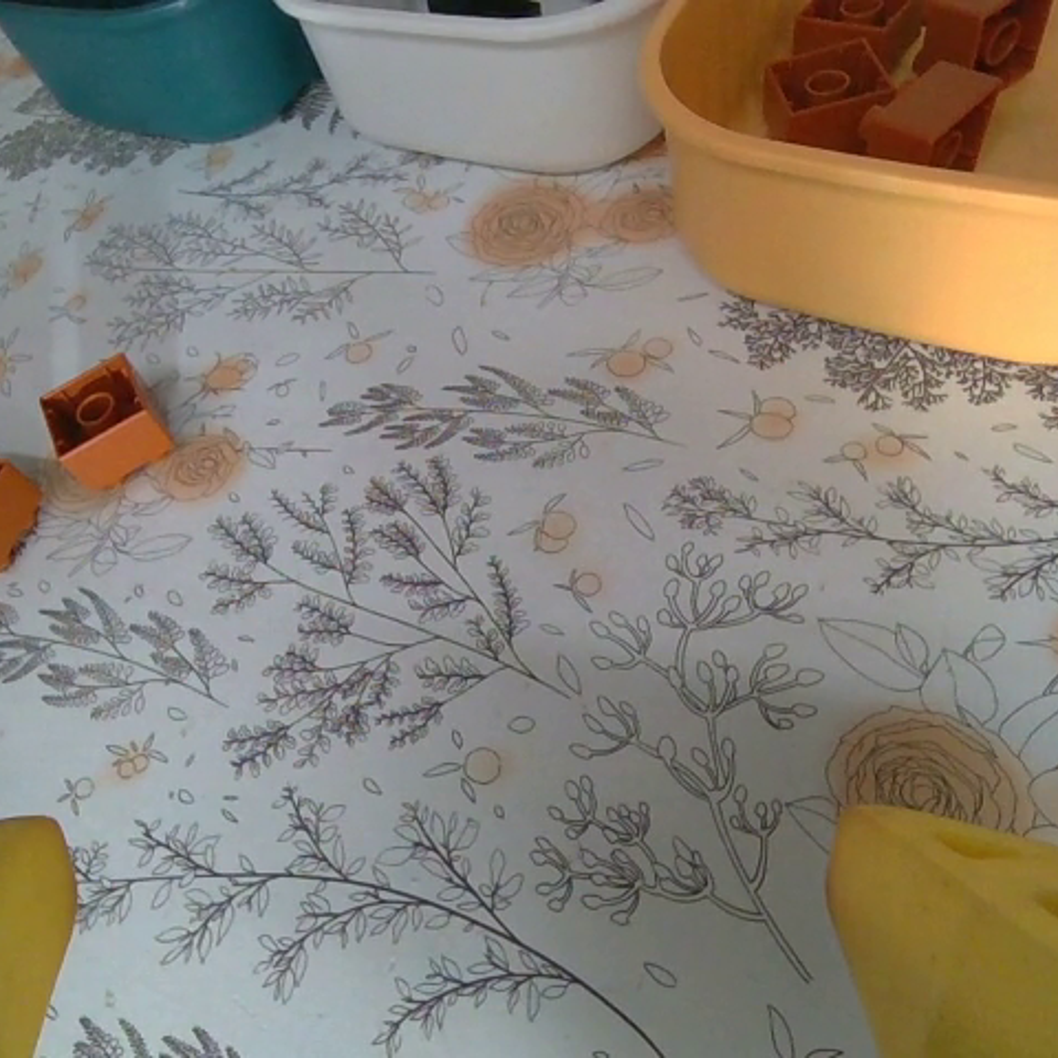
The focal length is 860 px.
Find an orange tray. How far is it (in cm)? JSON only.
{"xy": [1010, 258], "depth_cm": 19.5}
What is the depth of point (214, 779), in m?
0.222
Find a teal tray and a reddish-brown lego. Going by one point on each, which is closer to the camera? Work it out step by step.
Teal tray: at (201, 71), depth ≈ 34.3 cm
Reddish-brown lego: at (109, 430), depth ≈ 27.0 cm
Depths: 27.0 < 34.3
Closer to the camera: reddish-brown lego
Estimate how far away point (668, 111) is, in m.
0.217
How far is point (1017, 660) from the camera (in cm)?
19.3
